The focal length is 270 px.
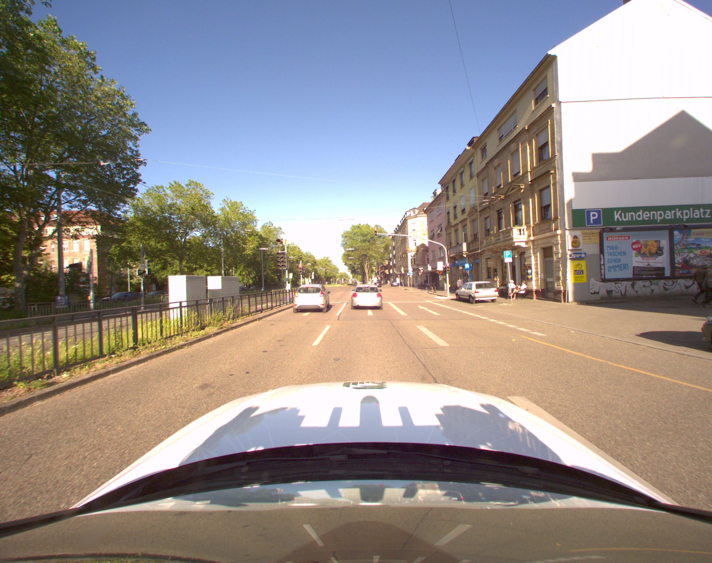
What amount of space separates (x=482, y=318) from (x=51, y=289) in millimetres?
29504

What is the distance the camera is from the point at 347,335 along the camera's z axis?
769 cm

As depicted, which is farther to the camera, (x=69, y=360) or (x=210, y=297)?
(x=210, y=297)

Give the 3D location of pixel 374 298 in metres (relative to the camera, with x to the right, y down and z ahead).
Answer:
(0.76, 1.00, 14.54)

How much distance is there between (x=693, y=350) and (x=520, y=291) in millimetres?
12694

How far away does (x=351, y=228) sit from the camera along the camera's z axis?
79120 mm

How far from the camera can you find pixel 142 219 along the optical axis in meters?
34.6

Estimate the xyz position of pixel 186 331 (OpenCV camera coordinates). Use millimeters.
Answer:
(-4611, 1336, 7041)

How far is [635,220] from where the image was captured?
14.9m

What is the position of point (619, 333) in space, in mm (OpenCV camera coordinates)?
(7535, 1534, 7774)

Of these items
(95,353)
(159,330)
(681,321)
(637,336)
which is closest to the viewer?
(95,353)

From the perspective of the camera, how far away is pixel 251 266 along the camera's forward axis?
59498mm

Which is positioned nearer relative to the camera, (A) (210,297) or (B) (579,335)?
(B) (579,335)

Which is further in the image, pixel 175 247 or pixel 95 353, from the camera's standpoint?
pixel 175 247

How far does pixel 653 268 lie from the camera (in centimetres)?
1479

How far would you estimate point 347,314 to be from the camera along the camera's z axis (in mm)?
12782

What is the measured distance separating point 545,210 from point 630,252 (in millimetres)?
4821

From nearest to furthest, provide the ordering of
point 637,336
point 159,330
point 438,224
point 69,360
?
point 69,360, point 159,330, point 637,336, point 438,224

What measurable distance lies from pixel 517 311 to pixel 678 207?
11477 mm

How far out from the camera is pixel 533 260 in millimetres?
17578

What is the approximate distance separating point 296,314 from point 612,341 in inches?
440

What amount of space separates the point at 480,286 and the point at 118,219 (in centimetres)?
3111

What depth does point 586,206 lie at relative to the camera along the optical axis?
585 inches
